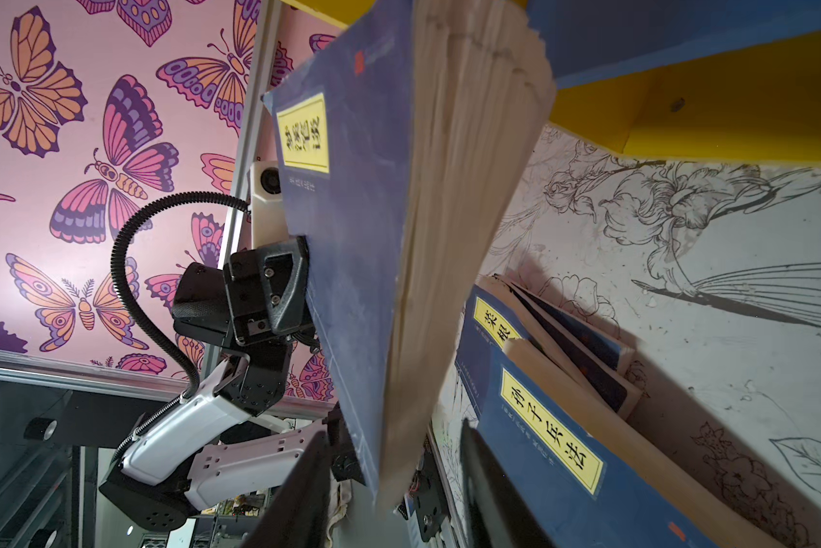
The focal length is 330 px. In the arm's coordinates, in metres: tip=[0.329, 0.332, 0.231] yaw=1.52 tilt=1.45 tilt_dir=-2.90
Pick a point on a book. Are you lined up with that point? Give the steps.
Book: at (409, 116)
Where the gripper would land if lowered straight down: (816, 507)
Offset right in the image ≈ 0.070 m (as if seen from straight overhead; perspective puts the point's pixel left of the landing spot)
Offset up in the image ≈ 0.041 m
Image right, in the arm's axes = (cos(yaw), sin(yaw)) = (cos(1.52), sin(1.52)) = (0.051, 0.999)
Image up, in the arm's axes = (-sin(yaw), cos(yaw)) = (-0.999, 0.051)
Move = offset right * image right + offset up * image up = 0.070 * (0.051, 0.999) + 0.041 * (-0.999, 0.051) = (-0.037, 0.072) m
Target = tip + move = (0.329, 0.332) + (-0.037, 0.072) = (0.292, 0.404) m
Length of the move = sqrt((-0.037)^2 + 0.072^2) = 0.081 m
Lined up (within 0.02 m)? 0.081 >= 0.02, so no
